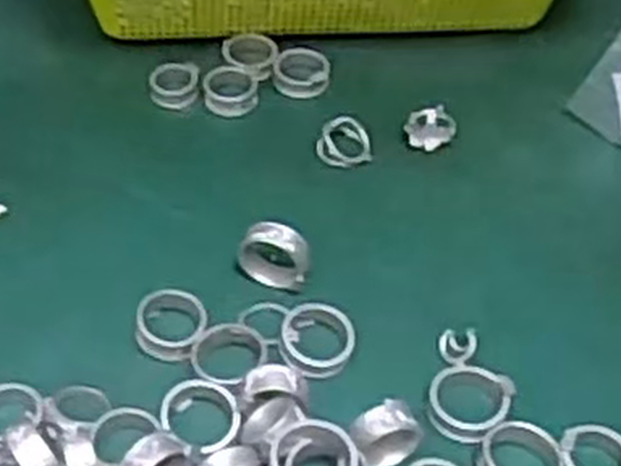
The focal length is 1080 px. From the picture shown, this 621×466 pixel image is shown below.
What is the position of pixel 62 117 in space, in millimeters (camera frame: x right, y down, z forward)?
(-114, -53, 488)

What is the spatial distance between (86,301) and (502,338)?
6.26 inches

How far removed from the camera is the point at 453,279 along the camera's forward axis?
428 millimetres

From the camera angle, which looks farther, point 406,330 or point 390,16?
point 390,16

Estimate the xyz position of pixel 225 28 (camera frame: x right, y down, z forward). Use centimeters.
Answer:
(-4.0, -9.8, 51.1)

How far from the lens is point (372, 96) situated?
50.2cm

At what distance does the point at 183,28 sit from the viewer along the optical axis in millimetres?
510

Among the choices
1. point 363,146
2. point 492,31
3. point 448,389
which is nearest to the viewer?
point 448,389

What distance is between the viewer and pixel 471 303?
0.419 metres

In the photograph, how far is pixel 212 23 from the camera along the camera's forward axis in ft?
1.673

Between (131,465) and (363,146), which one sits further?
(363,146)

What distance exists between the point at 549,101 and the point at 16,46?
256 millimetres

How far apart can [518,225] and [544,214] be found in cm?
1.4

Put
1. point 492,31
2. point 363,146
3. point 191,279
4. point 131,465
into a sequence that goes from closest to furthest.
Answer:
1. point 131,465
2. point 191,279
3. point 363,146
4. point 492,31

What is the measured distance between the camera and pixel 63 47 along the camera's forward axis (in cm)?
51.8

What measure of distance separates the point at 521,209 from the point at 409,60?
0.107 meters

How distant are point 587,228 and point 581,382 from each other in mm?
77

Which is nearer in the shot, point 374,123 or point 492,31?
point 374,123

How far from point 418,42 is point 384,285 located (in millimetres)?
161

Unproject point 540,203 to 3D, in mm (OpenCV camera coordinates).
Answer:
(95, -13, 462)

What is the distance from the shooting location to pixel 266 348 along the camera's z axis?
389 millimetres

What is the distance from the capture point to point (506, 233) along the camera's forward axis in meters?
0.447

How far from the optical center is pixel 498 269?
432 millimetres
